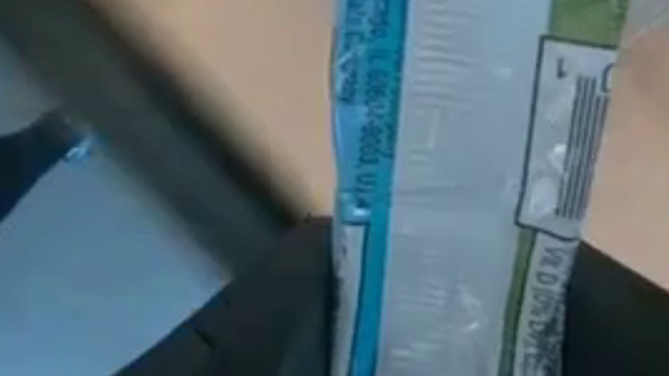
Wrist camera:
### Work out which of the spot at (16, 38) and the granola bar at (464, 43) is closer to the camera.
the granola bar at (464, 43)

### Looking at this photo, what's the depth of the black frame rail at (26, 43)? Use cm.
16.1 cm

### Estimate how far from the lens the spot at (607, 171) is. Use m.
0.158 m

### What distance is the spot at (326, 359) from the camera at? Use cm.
8.2 cm

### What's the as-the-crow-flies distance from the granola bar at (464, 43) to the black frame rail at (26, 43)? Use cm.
11.2 cm

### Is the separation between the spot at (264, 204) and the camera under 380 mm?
yes

